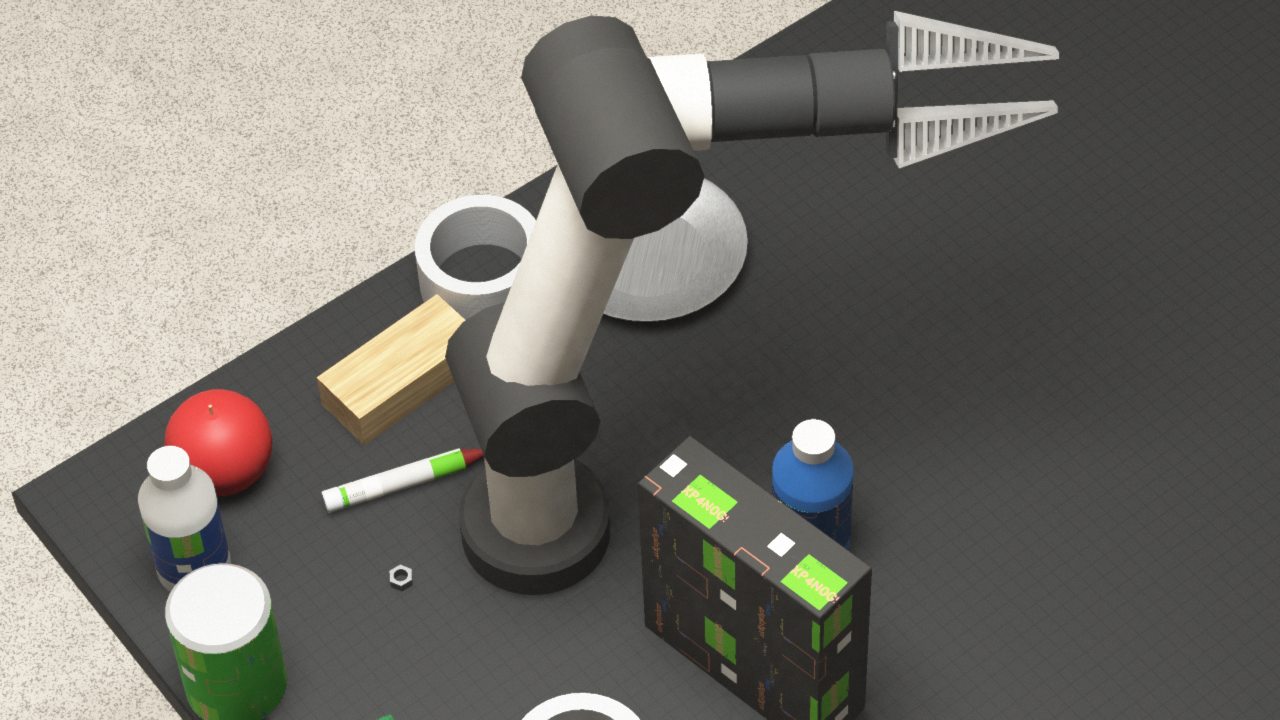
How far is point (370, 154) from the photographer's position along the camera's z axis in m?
3.687

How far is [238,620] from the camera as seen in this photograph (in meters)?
2.300

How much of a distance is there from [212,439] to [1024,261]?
0.656 meters

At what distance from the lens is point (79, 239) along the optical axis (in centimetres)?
362.6

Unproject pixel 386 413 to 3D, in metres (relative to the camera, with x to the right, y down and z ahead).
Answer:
(-0.193, 0.041, 2.515)

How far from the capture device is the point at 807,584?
2214mm

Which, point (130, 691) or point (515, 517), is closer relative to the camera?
point (515, 517)

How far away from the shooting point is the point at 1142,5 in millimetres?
2767

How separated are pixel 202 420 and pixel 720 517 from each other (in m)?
0.433

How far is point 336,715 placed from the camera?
93.69 inches

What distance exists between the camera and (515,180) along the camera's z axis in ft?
12.002

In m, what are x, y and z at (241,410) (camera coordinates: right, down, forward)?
(-0.297, 0.038, 2.459)

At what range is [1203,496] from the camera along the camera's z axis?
97.29 inches

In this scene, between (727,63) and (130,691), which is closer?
(727,63)

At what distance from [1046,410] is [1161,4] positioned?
435mm

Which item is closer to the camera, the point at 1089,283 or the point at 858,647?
the point at 858,647

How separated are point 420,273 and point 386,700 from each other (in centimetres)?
36.4
